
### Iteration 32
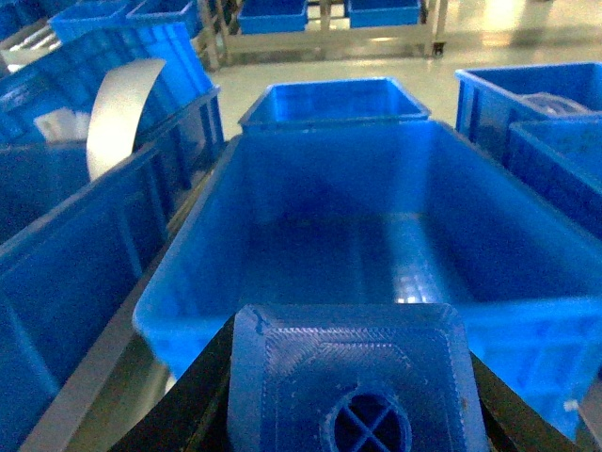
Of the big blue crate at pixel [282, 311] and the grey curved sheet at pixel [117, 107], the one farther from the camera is the grey curved sheet.

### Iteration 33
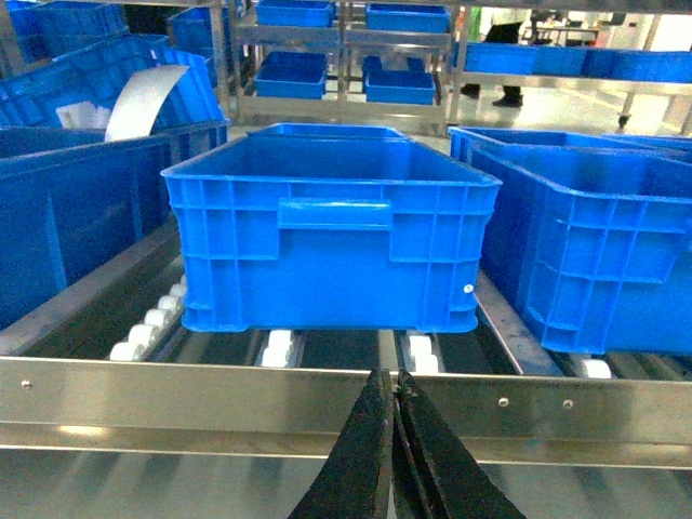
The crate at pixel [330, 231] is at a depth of 41 centimeters.
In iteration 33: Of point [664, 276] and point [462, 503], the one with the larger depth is point [664, 276].
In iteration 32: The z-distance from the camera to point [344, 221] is 63 centimeters.
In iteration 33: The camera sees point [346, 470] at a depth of 7 centimeters.
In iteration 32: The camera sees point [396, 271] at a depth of 52 centimeters.
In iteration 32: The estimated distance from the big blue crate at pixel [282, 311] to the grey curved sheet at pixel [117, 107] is 57 centimeters.
